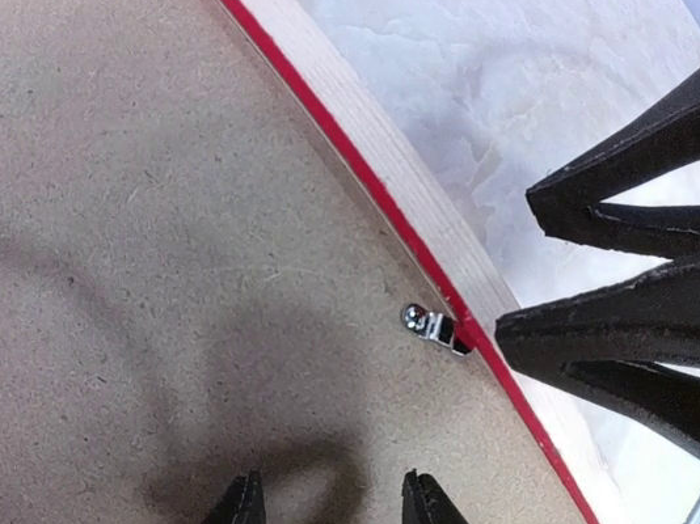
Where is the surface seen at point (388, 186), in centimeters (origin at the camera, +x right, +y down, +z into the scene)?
(1.0, -1.9, 11.7)

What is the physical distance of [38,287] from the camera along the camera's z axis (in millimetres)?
87

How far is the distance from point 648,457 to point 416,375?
0.142 metres

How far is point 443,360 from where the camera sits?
122 millimetres

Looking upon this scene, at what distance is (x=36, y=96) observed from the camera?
9.3cm

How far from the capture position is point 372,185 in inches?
4.72

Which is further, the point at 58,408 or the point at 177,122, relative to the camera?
the point at 177,122

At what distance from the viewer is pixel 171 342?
0.316 feet

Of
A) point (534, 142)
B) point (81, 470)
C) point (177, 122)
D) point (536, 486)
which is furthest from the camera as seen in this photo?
point (534, 142)

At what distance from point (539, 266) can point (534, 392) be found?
0.157 feet

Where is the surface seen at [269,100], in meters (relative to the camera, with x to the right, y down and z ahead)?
(-0.021, -0.043, 0.117)

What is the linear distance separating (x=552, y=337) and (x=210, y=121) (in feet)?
0.306

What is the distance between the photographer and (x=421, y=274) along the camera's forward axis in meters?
0.125

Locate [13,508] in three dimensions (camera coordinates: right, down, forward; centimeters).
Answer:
(-7.4, 5.5, 7.4)

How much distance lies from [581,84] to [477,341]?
0.147 metres

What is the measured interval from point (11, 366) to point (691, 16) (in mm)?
527

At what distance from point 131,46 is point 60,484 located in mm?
110

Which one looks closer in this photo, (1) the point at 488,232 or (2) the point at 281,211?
(2) the point at 281,211

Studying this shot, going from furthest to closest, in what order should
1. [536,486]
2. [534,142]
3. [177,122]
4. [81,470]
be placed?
[534,142] → [536,486] → [177,122] → [81,470]

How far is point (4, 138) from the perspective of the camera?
8.8 cm

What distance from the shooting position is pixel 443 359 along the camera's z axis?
0.122 metres

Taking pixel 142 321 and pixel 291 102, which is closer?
pixel 142 321

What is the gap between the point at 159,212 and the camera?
0.330ft
